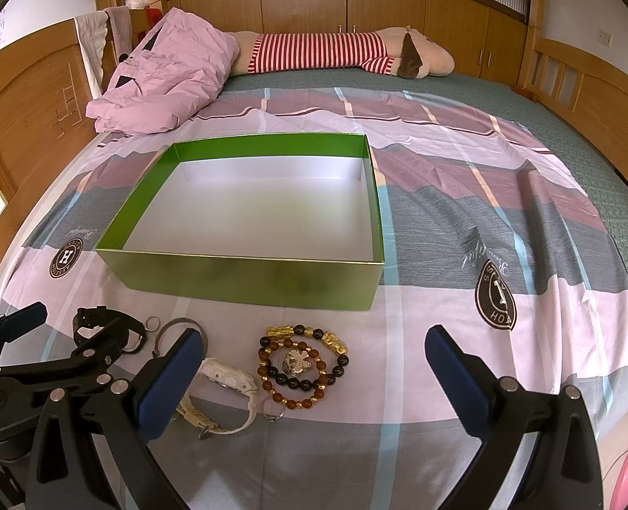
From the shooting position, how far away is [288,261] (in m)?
0.19

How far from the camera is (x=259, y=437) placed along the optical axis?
0.559ft

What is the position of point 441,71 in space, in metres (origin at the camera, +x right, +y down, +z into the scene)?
(0.515, -0.744, 0.799)

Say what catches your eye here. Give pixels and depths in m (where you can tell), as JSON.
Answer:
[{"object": "patchwork sheet", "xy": [470, 214], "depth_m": 0.308}, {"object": "wooden-framed bed", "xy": [578, 101]}, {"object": "pink jacket", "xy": [163, 72], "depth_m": 0.494}, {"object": "empty green box", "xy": [250, 284], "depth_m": 0.219}]

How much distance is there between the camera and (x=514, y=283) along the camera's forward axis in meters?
0.25

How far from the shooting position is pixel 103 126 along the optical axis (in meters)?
0.47

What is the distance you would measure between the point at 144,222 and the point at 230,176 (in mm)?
145

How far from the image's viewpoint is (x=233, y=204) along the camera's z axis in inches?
13.35

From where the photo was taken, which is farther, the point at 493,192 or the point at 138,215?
the point at 493,192

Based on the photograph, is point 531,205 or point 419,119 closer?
point 531,205

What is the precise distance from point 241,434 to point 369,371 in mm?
118

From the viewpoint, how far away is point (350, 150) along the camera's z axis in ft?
1.10

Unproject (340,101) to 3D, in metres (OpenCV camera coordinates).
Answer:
(0.064, -0.376, 0.575)

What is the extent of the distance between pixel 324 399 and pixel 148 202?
30.4cm

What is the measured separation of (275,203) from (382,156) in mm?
193

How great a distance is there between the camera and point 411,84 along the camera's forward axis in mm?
738

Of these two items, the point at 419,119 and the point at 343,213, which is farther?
the point at 419,119

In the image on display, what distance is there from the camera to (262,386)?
198 mm
